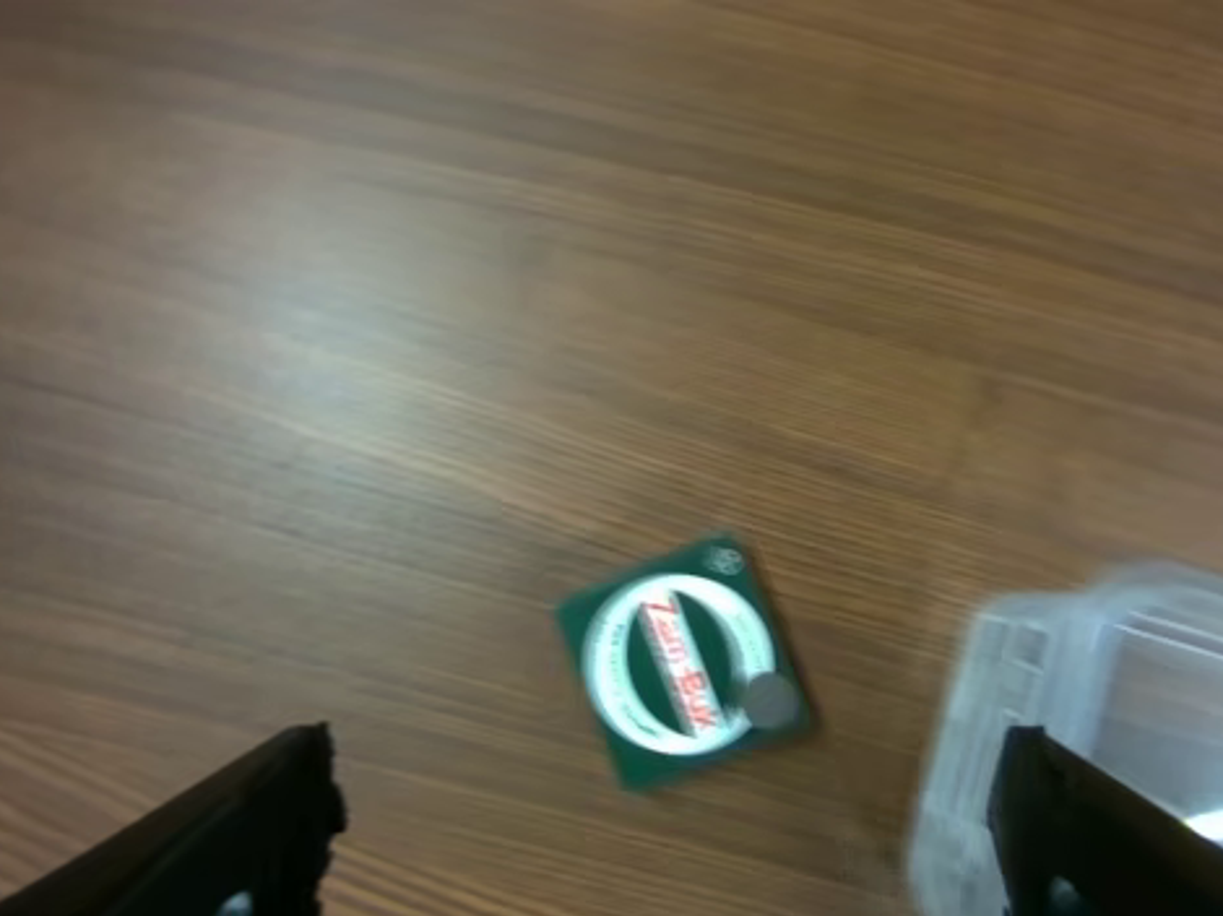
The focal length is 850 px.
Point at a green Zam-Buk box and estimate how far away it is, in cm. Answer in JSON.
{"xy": [672, 628], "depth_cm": 26.7}
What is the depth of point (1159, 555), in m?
0.297
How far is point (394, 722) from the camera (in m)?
0.289
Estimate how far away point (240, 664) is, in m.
0.291
